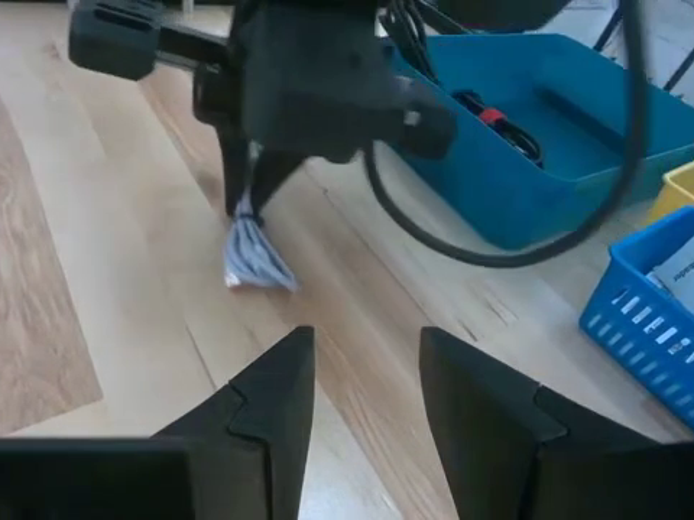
Query: Who is nearer to the camera, the spot at pixel <557, 239> or the spot at pixel <220, 267>?
Result: spot at pixel <220, 267>
Query: The spot at pixel <467, 175> closer than 14 cm to the lens?
Result: No.
Query: Is the spot at pixel <409, 494> less than 10 cm out from the lens?
Result: No.
Query: Estimate the camera's range to the spot at pixel <487, 101>. Use cm. Round it. Digits only.
Result: 48
Query: What depth does the camera see the spot at pixel <670, 334> at? Use cm. Round it. Digits only.
Result: 25
